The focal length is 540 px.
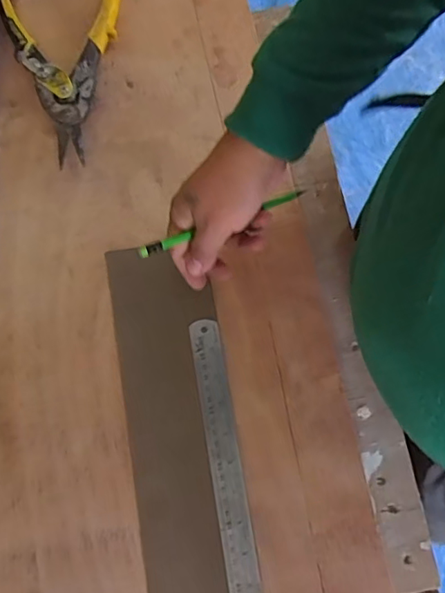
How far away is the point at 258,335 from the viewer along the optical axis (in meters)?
0.52

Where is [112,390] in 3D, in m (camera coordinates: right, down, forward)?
(-0.102, 0.087, 0.503)

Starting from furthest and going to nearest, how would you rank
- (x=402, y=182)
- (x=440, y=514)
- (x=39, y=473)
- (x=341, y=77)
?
(x=440, y=514) > (x=39, y=473) > (x=341, y=77) > (x=402, y=182)

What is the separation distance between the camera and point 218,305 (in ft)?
1.70

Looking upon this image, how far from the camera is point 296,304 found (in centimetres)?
53.0

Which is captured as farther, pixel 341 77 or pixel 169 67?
pixel 169 67

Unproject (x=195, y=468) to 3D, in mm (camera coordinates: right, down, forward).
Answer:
(-25, 158, 496)

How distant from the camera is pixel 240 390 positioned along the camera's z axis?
50.7 cm

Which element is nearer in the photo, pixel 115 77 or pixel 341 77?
pixel 341 77

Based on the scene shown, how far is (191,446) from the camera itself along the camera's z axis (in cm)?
50.3

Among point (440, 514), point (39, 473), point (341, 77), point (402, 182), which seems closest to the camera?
point (402, 182)

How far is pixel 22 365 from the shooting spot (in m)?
0.51

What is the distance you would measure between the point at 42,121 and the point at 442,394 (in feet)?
1.58

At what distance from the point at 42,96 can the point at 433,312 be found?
0.46 metres

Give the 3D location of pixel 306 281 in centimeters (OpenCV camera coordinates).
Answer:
(8.2, -1.4, 53.8)

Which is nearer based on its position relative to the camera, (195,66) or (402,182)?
(402,182)

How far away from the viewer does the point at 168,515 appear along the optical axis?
479mm

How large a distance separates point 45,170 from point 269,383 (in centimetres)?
31.2

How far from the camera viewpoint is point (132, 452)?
1.615 ft

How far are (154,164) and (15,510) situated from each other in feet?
1.16

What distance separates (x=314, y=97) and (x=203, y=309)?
0.22m

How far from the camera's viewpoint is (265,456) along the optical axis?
1.619ft

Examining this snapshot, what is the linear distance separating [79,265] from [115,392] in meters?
0.13
